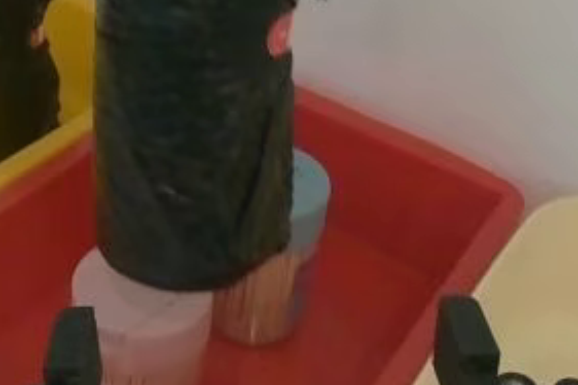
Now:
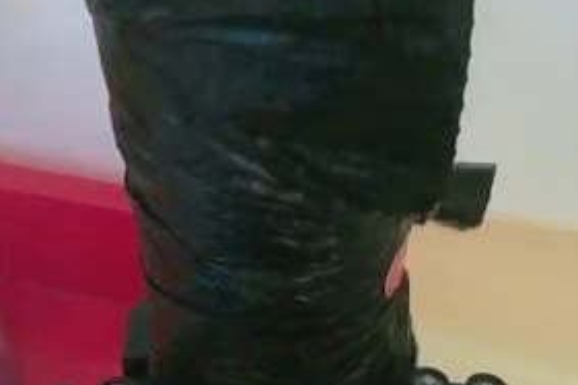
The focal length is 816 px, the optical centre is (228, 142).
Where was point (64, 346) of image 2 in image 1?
[336, 277]
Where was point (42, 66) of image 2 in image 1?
[399, 21]
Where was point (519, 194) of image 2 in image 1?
out of view
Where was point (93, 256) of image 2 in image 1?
[386, 204]
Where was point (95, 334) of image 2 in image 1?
[364, 275]
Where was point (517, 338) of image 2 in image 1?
out of view
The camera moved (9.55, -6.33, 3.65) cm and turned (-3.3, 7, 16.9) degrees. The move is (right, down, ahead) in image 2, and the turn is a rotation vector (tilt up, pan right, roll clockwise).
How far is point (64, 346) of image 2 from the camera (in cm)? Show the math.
In image 1: (336, 277)
Lens distortion: small
With the camera's turn undone = (336, 277) rotated by (3.3, -7, -16.9) degrees = (264, 207)
Parallax in x = 264 - 64 = 200 px
Pixels from centre = 264 - 228 = 36 px
Depth = (focal length * move right - pixels from centre * move ahead) / parallax = (816 * 9.55 - 36 * 3.65) / 200 = (7792.8 - 131.4) / 200 = 7661.4 / 200 = 38.3 cm
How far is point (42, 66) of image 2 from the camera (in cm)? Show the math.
In image 1: (399, 21)
Lens distortion: small
With the camera's turn undone = (399, 21) rotated by (3.3, -7, -16.9) degrees = (251, -55)
Parallax in x = 251 - 42 = 209 px
Pixels from centre = 251 - 228 = 23 px
Depth = (focal length * move right - pixels from centre * move ahead) / parallax = (816 * 9.55 - 23 * 3.65) / 209 = (7792.8 - 83.95) / 209 = 7708.85 / 209 = 36.9 cm
